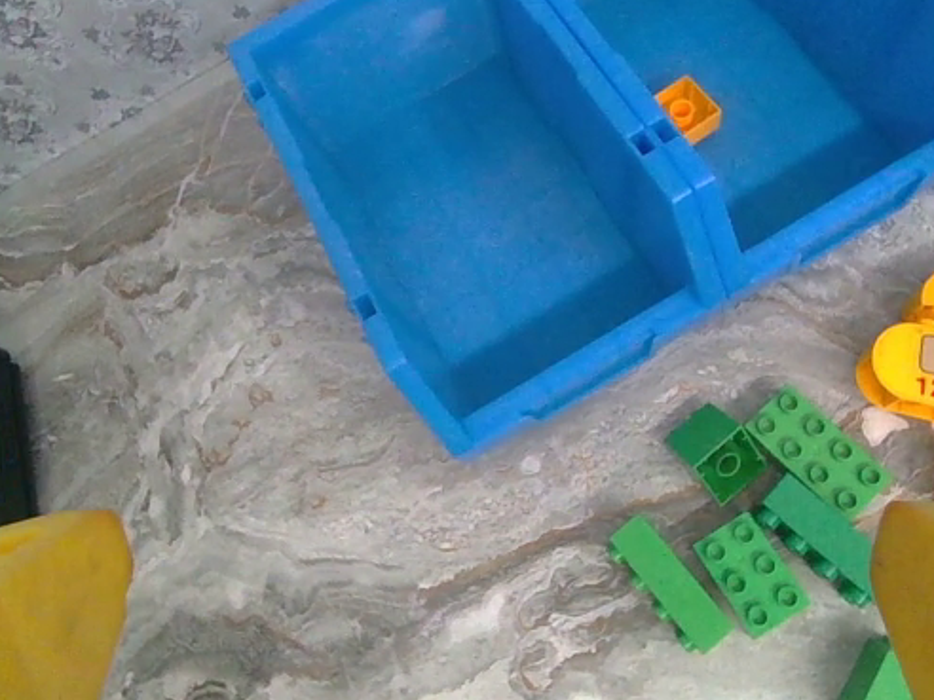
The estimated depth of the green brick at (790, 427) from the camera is 0.36 m.
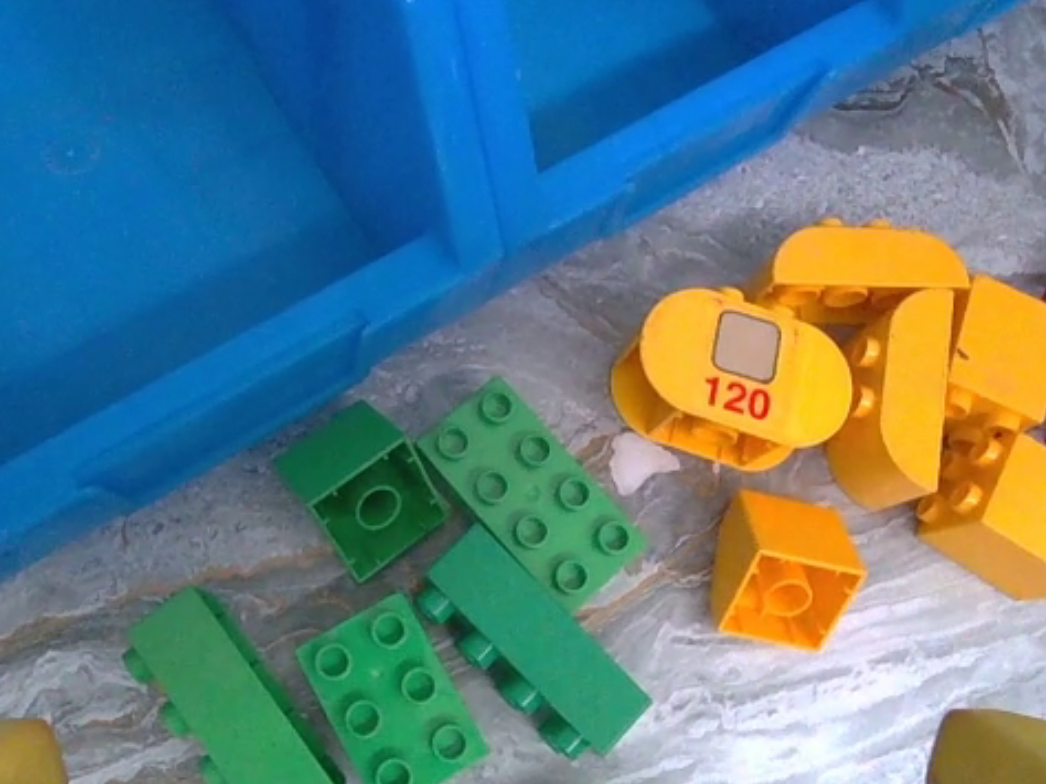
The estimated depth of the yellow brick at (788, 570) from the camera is 0.24 m.
